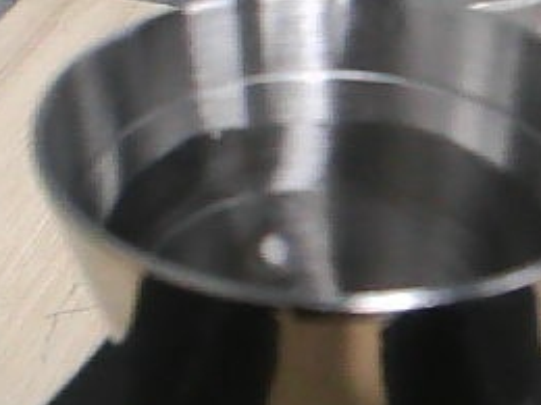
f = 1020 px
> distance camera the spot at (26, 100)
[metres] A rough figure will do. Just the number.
0.28
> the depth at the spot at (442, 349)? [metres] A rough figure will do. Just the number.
0.07
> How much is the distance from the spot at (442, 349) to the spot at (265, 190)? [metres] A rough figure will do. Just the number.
0.04
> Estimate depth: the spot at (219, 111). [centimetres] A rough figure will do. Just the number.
10
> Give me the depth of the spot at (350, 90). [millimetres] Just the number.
102
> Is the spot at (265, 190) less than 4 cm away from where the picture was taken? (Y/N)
N
